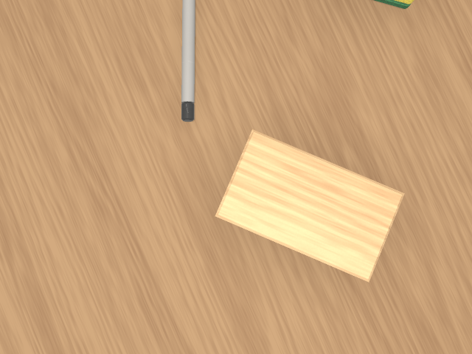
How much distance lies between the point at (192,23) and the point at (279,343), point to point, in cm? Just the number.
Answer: 20.3
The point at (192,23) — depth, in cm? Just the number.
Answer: 29.9
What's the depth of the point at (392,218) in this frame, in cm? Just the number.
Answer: 26.5
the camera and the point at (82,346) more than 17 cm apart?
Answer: yep
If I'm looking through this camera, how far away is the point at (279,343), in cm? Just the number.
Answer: 29.2
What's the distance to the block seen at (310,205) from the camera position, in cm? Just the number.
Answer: 26.5
